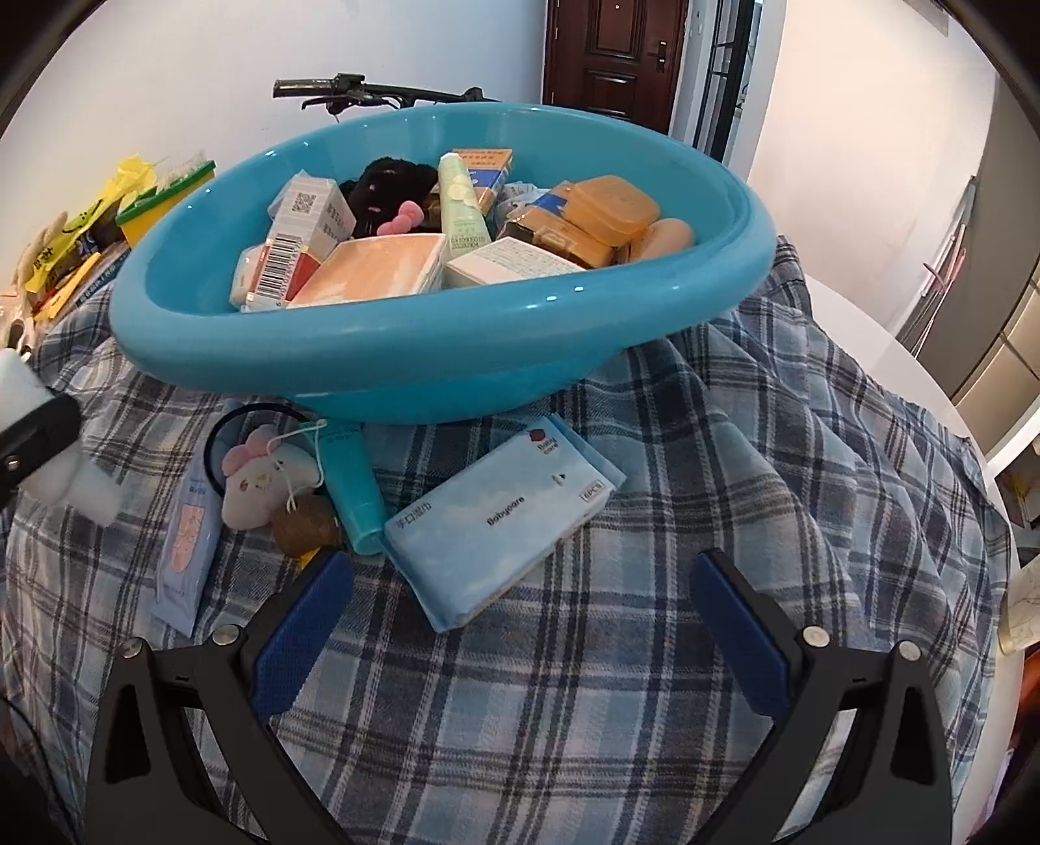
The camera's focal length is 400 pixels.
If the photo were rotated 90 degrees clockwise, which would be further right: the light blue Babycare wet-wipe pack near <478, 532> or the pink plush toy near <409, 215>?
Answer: the pink plush toy
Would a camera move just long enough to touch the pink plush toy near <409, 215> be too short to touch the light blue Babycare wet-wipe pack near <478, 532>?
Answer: no
